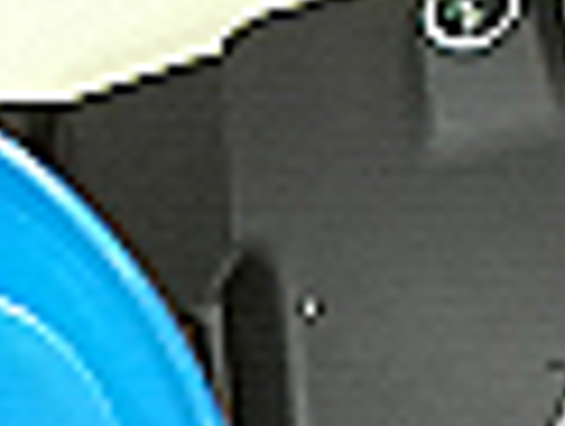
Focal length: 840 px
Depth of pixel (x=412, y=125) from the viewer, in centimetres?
56.5 cm.
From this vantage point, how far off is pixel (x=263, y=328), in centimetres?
54.6 cm.
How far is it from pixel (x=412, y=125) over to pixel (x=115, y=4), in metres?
0.563 m.
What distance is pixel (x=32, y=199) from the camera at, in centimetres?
14.1 cm.
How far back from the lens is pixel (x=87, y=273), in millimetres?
144 mm.
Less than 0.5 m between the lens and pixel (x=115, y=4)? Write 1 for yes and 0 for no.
0
